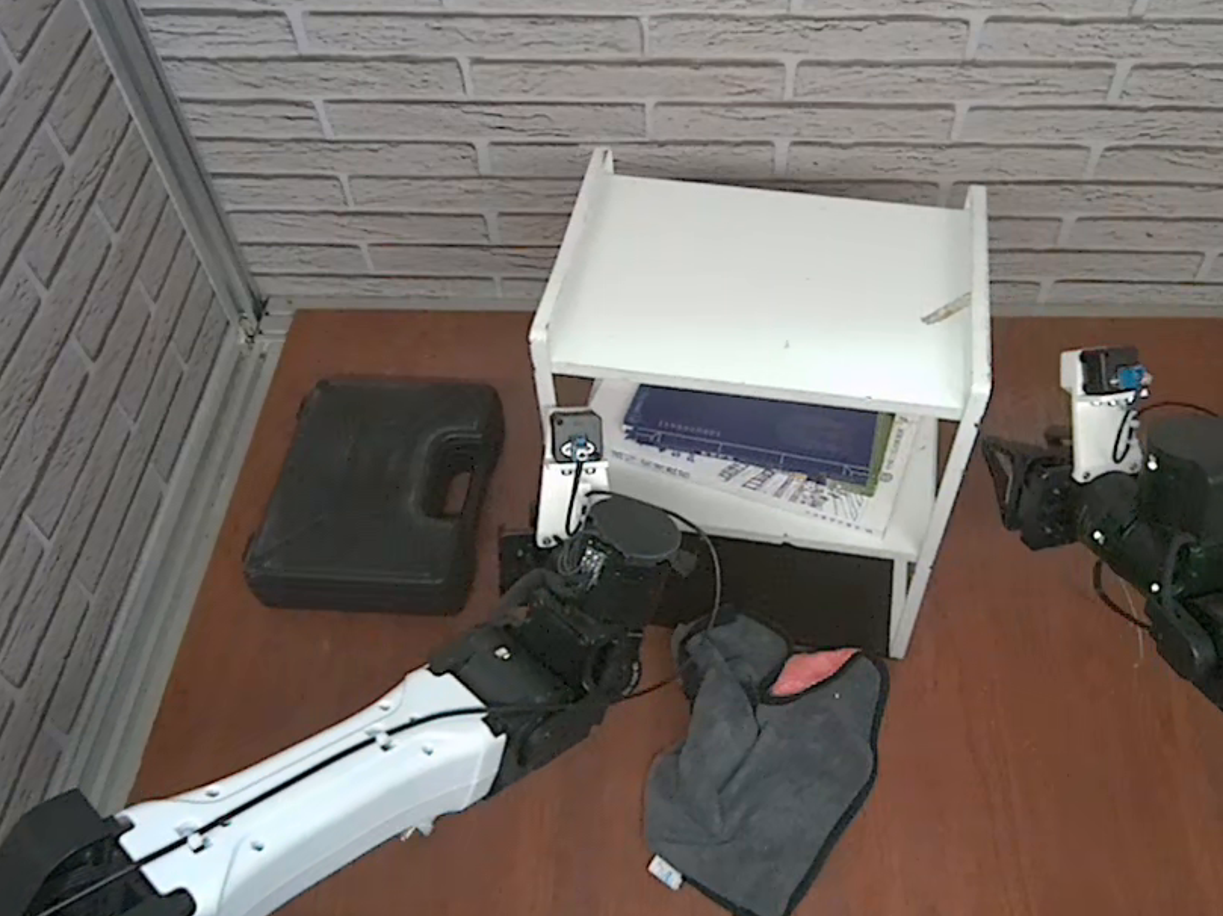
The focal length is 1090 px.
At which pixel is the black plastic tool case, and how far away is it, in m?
(324, 499), 1.002 m
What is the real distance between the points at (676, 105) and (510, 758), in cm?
69.4
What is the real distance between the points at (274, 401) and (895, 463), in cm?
66.4
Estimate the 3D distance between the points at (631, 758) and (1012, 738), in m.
0.320
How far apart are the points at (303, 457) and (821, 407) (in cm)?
56.4
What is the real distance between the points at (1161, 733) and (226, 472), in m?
0.915
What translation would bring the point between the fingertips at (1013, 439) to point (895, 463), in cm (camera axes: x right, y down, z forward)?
-9.1, 1.9, 1.0
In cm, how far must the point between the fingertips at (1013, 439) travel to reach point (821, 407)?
22.3
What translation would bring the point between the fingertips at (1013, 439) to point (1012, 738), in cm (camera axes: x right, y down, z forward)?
1.6, 25.3, 6.3
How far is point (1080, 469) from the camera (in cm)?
75.0
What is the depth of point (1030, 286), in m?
1.258
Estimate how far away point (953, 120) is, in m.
1.086
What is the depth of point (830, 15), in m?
0.994
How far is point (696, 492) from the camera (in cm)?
85.9
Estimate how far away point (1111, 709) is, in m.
0.933
